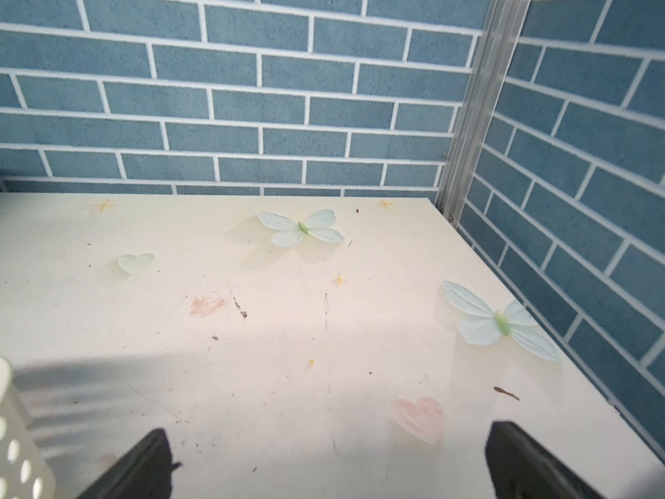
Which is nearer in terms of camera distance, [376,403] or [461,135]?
[376,403]

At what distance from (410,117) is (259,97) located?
20.8 centimetres

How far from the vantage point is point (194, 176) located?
47.2 centimetres

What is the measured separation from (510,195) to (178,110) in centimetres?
45.6

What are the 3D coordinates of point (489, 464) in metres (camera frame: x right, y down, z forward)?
(0.045, 0.058, 0.095)

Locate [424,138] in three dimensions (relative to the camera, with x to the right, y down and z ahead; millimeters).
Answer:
(134, -151, 482)

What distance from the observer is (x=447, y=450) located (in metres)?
0.22

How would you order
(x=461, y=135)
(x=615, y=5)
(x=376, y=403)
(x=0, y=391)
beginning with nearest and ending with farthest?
(x=0, y=391), (x=376, y=403), (x=615, y=5), (x=461, y=135)

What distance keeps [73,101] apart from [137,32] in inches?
4.75

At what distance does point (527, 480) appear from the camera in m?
0.08

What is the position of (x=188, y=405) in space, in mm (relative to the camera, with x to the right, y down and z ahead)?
(-97, 98, 217)

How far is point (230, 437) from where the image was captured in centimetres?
20.4

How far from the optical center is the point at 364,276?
35.6cm

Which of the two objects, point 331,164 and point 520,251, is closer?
point 520,251

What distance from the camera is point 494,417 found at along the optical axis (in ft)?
0.79

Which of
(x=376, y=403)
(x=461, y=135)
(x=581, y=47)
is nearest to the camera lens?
(x=376, y=403)

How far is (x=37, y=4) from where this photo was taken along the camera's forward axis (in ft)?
1.17

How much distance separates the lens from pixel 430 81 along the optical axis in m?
0.44

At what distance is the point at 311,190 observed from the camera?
504 mm

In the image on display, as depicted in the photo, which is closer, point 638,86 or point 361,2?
point 638,86

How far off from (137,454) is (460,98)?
502mm

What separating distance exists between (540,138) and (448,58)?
0.15 metres

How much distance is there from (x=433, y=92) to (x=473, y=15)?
0.293ft
